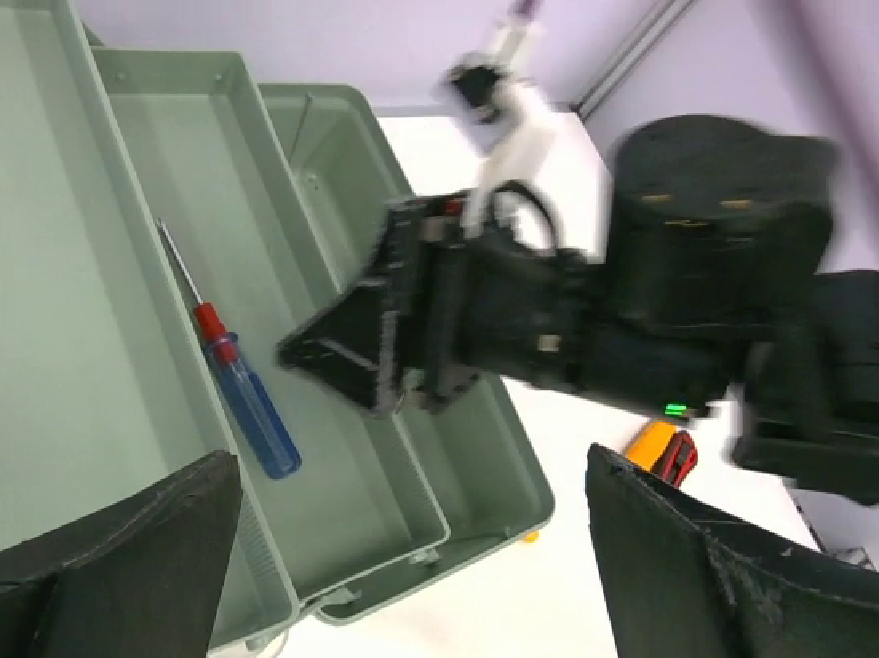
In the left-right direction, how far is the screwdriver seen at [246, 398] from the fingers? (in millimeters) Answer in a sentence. The lateral shift required before the jaws line up with the screwdriver seen at [246, 398] is 100 mm to the left.
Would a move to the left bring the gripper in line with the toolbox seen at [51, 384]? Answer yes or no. yes
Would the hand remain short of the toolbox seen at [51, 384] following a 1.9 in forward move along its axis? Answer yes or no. yes
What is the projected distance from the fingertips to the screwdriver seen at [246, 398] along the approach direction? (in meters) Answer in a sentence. Along where the gripper points, the separation between its tips and the screwdriver seen at [246, 398] is 0.156 m.
